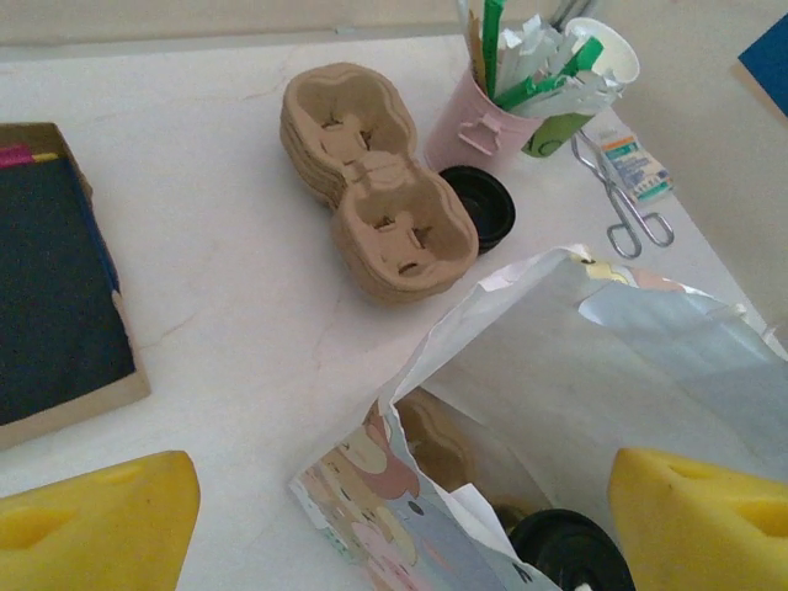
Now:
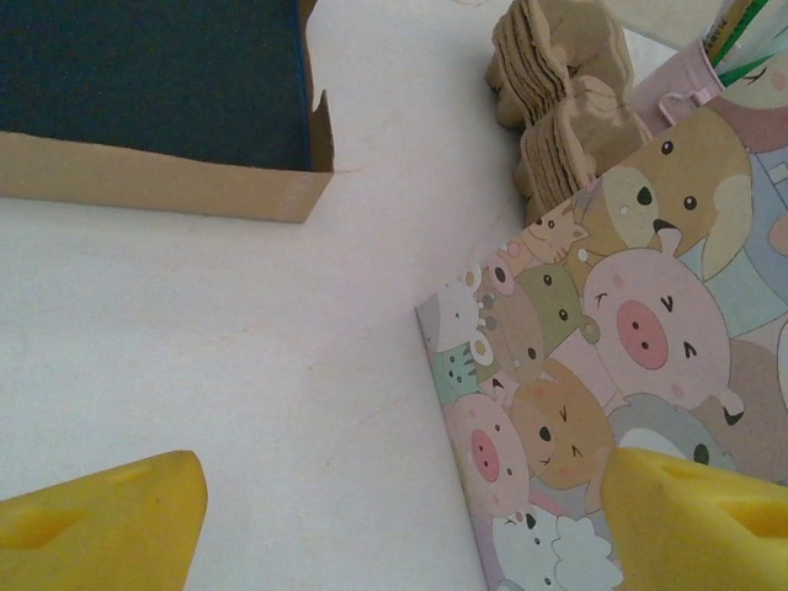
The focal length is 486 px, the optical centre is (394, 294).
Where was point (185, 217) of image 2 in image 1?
[38, 439]
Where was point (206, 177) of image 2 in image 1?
[27, 424]
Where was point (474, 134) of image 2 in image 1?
[297, 227]
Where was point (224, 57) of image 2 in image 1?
[27, 280]
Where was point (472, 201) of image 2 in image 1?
[308, 295]
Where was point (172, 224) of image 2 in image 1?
[29, 451]
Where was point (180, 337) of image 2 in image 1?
hidden
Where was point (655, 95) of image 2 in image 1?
[454, 124]
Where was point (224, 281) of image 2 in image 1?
hidden
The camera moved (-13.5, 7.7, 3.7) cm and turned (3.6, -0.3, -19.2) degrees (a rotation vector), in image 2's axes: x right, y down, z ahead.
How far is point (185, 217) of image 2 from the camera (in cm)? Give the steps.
In image 1: (38, 439)
Lens distortion: small
Corrected for the turn = (38, 439) rotated by (-3.6, 0.3, 19.2) degrees = (4, 345)
Parallax in x = 4 − 185 = -181 px
Pixels from centre = 4 − 394 = -390 px
Depth = (focal length × move right − pixels from centre × move ahead) / parallax = (486 × (-13.5) − (-390) × 3.7) / (-181) = (-6561 − (-1443)) / (-181) = -5118 / (-181) = 28.3 cm
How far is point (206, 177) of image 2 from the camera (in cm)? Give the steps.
In image 1: (27, 424)
Lens distortion: small
Corrected for the turn = (27, 424) rotated by (-3.6, 0.3, 19.2) degrees = (0, 327)
Parallax in x = 0 − 206 = -206 px
Pixels from centre = 0 − 394 = -394 px
Depth = (focal length × move right − pixels from centre × move ahead) / parallax = (486 × (-13.5) − (-394) × 3.7) / (-206) = (-6561 − (-1457.8)) / (-206) = -5103.2 / (-206) = 24.8 cm
